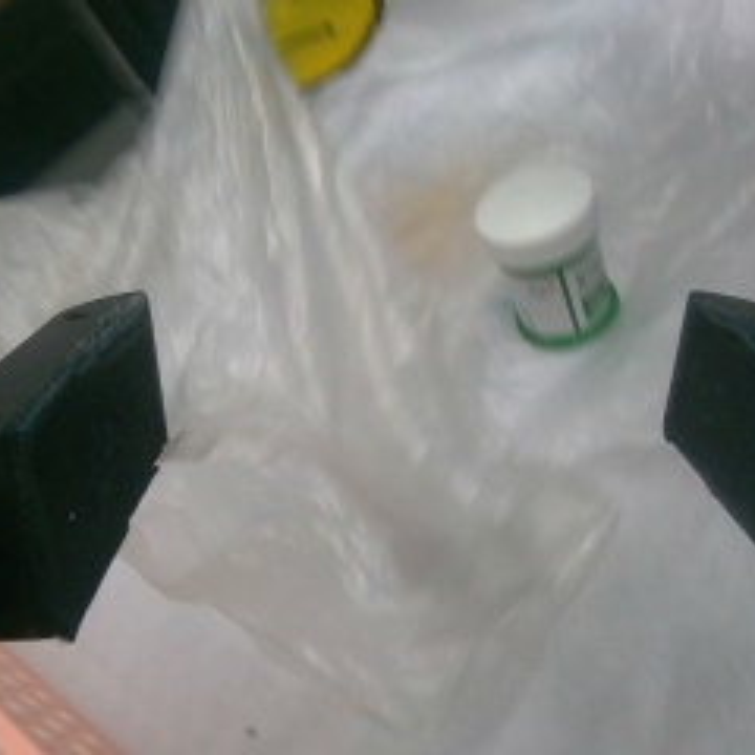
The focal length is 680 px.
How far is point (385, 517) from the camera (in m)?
0.234
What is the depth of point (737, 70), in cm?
30.6
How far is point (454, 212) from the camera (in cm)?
32.5
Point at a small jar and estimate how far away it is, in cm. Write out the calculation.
Pixel: (536, 218)
Edges: (518, 172), (590, 336)
Apparent span = sqrt((590 - 518)^2 + (336 - 172)^2) = 179 px
Real span ≈ 6.4 cm
Distance = focal length * real span / apparent span = 680 * 6.4 / 179 = 24.3 cm
